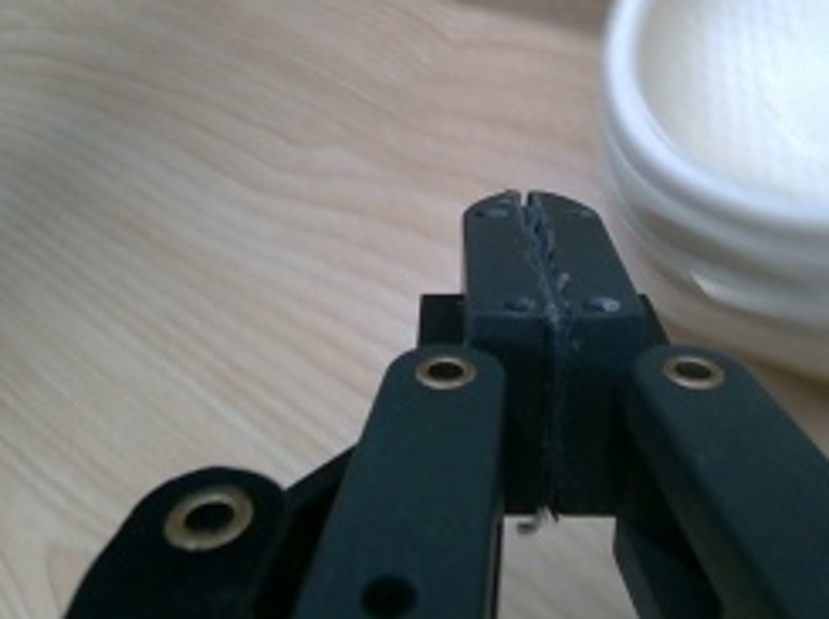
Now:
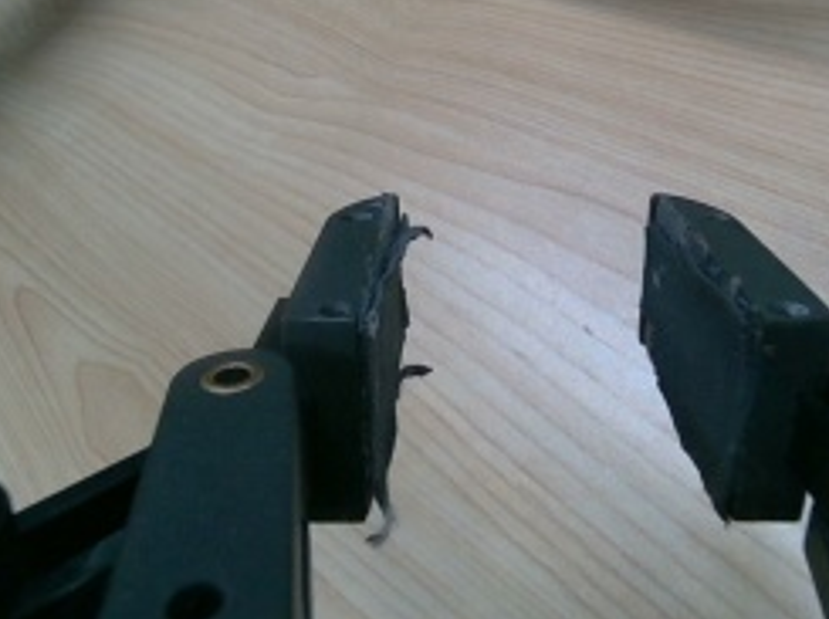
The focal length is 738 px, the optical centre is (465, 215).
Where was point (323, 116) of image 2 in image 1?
[337, 201]
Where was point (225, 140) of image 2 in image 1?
[210, 231]
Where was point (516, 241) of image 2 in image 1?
hidden
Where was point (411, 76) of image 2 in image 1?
[447, 147]
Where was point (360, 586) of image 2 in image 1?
out of view
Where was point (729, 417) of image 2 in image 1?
on the gripper
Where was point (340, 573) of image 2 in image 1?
out of view
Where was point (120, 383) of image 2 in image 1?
hidden
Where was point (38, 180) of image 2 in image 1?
out of view
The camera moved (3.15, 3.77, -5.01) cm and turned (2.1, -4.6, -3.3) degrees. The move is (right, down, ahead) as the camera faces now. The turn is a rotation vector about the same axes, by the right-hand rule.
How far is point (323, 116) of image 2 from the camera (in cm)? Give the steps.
Same point in image 1: (337, 201)
Lens distortion: small
Corrected for the turn = (337, 201) rotated by (-2.1, 4.6, 3.3) degrees = (398, 222)
Disparity in y = 222 - 116 = 106 px
Pixels from centre = 222 - 215 = 7 px
Depth = (focal length · move down - pixels from centre · move ahead) / disparity = (738 · 3.77 - 7 · (-5.01)) / 106 = (2782.26 - (-35.07)) / 106 = 2817.33 / 106 = 26.6 cm
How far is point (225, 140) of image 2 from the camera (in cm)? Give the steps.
Same point in image 1: (210, 231)
Lens distortion: small
Corrected for the turn = (210, 231) rotated by (-2.1, 4.6, 3.3) degrees = (273, 245)
Disparity in y = 245 - 140 = 105 px
Pixels from centre = 245 - 215 = 30 px
Depth = (focal length · move down - pixels from centre · move ahead) / disparity = (738 · 3.77 - 30 · (-5.01)) / 105 = (2782.26 - (-150.3)) / 105 = 2932.56 / 105 = 27.9 cm
